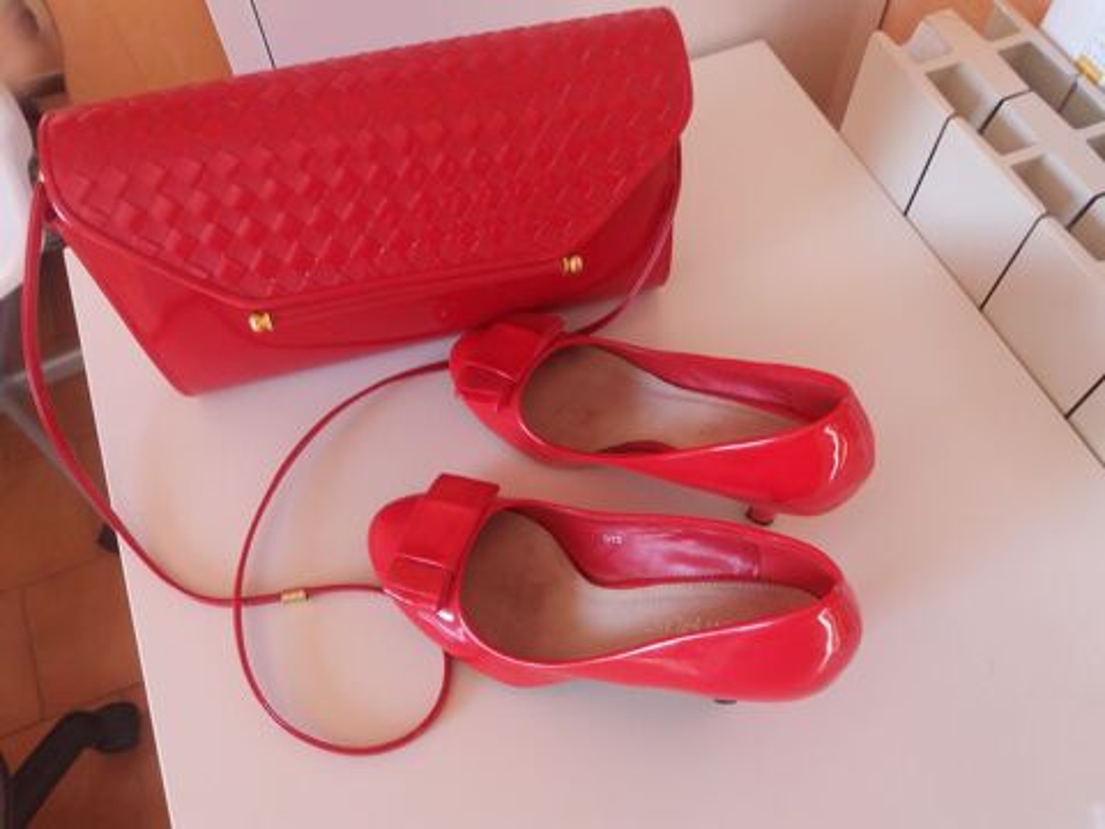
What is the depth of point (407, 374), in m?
0.334
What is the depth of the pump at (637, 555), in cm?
37.1
